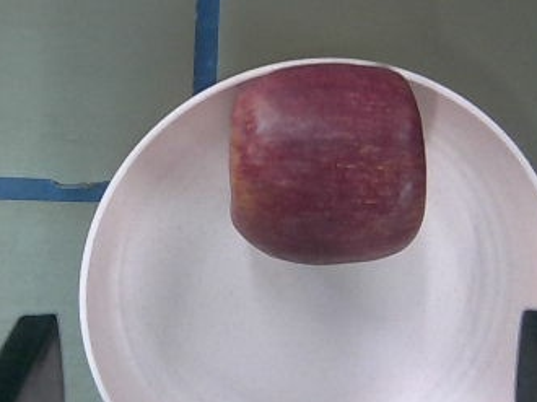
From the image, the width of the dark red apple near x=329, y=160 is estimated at 6.4 cm.
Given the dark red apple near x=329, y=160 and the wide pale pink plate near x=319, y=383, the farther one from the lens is the wide pale pink plate.
